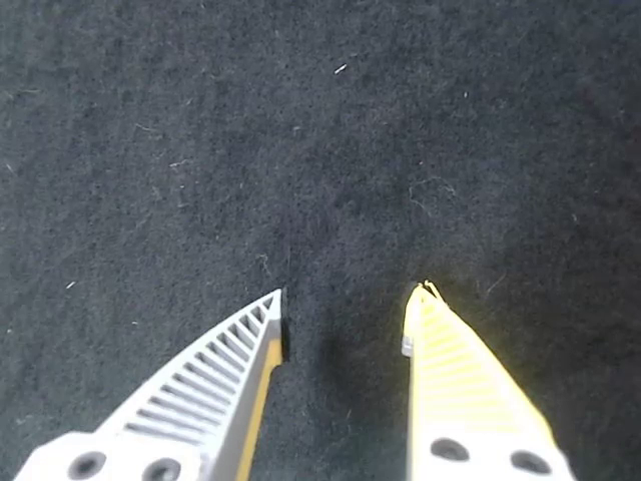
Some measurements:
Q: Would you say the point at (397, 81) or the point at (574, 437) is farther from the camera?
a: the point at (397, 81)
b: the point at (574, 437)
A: a
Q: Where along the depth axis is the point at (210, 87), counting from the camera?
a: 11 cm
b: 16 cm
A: b
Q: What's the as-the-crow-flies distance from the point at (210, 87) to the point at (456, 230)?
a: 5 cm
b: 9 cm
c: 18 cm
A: b
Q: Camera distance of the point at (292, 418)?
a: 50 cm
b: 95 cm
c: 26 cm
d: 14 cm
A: d
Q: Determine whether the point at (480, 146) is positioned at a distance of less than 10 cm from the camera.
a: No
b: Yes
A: a
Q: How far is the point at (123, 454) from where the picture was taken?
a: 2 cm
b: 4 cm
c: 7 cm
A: c
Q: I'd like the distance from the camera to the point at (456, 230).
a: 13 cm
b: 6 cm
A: a
